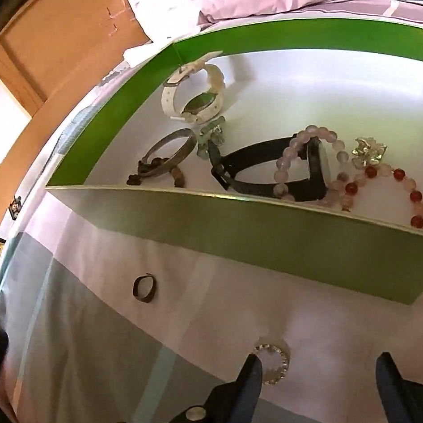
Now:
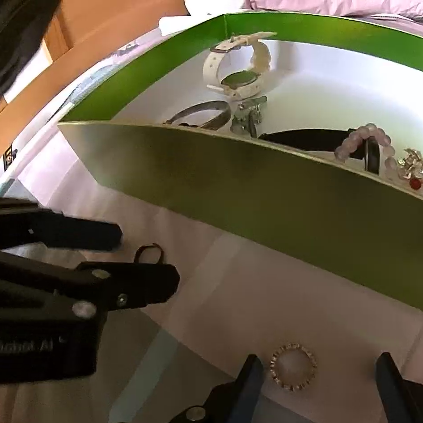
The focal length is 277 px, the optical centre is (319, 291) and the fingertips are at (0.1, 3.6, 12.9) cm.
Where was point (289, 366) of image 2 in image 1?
[266, 364]
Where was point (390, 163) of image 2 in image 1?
[342, 157]
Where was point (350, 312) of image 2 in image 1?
[316, 309]
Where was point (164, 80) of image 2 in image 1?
[136, 115]
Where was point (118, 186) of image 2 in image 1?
[112, 227]
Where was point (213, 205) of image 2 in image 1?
[189, 236]
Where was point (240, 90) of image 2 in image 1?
[201, 114]
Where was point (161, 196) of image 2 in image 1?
[146, 232]
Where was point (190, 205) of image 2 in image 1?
[167, 238]
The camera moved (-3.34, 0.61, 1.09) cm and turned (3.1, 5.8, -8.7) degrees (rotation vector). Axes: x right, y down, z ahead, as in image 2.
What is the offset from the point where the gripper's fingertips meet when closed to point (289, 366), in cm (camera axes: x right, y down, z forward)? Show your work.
In image 1: (266, 364)
Lens distortion: small
Corrected for the turn = (266, 364) rotated by (-3.1, -5.8, 8.7) degrees = (223, 371)
Shift in x = 223 − 289 = -66 px
Pixels from centre = 223 − 319 = -96 px
Depth = (focal length × move right − pixels from centre × move ahead) / shift = (277 × (-3.34) − (-96) × 1.09) / (-66) = (-925.18 − (-104.64)) / (-66) = -820.54 / (-66) = 12.4 cm
Right of the camera ≈ -1.4 cm
Down from the camera ≈ 3.5 cm
Offset = (right, down, depth) − fingertips = (-1.4, 3.5, 12.4) − (0.1, 3.6, 12.9) = (-1.5, -0.1, -0.5) cm
Between the fingers? yes
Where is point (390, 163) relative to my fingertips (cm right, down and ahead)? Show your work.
In image 1: (342, 157)
Lens distortion: large, but it has little effect on this depth
Corrected for the turn = (342, 157) rotated by (-3.1, -5.8, 8.7) degrees = (332, 179)
Shift in x = 332 − 390 = -58 px
Pixels from centre = 332 − 319 = 13 px
Depth = (focal length × move right − pixels from centre × move ahead) / shift = (277 × (-3.34) − 13 × 1.09) / (-58) = (-925.18 − 14.17) / (-58) = -939.35 / (-58) = 16.2 cm
Right of the camera ≈ 4.6 cm
Down from the camera ≈ -8.3 cm
Offset = (right, down, depth) − fingertips = (4.6, -8.3, 16.2) − (0.1, 3.6, 12.9) = (4.5, -11.9, 3.3) cm
Between the fingers? no
